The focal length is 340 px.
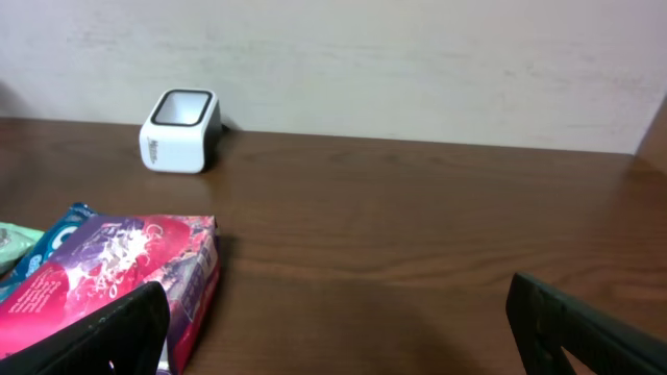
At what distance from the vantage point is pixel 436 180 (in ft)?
1.594

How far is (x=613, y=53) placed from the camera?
521 millimetres

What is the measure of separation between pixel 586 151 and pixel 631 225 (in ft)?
0.765

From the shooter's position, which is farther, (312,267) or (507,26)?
(507,26)

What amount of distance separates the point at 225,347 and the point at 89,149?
0.435m

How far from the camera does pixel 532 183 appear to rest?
1.607 ft

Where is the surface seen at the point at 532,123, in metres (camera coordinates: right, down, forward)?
(0.349, -0.109, 0.581)

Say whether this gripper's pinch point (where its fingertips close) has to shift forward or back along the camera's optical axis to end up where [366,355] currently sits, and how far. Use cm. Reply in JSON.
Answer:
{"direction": "forward", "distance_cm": 16.0}

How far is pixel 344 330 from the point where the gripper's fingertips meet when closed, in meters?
0.196

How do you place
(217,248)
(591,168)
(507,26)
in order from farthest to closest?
(591,168) → (507,26) → (217,248)

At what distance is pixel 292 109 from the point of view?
0.586 metres

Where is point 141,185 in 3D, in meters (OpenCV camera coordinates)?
(-0.248, 0.000, 0.441)

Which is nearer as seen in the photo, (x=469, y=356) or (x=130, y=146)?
(x=469, y=356)

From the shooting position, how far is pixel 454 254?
355 millimetres

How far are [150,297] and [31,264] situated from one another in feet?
0.958

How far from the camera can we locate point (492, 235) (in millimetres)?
384

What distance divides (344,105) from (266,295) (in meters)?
0.374

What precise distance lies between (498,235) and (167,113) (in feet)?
1.511

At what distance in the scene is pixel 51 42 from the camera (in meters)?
0.544

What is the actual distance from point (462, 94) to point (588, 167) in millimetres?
236

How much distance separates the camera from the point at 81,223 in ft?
1.045

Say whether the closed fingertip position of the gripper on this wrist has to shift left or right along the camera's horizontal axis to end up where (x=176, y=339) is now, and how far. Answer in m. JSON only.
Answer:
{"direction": "left", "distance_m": 0.101}

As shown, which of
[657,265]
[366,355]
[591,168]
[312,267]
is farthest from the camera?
[591,168]

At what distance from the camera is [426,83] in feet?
1.823

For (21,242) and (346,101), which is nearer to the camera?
(21,242)

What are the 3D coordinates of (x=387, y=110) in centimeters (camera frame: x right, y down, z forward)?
(9.7, -12.9, 58.1)

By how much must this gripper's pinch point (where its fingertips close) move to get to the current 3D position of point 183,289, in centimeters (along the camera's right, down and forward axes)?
(-10.1, 3.6, 13.7)
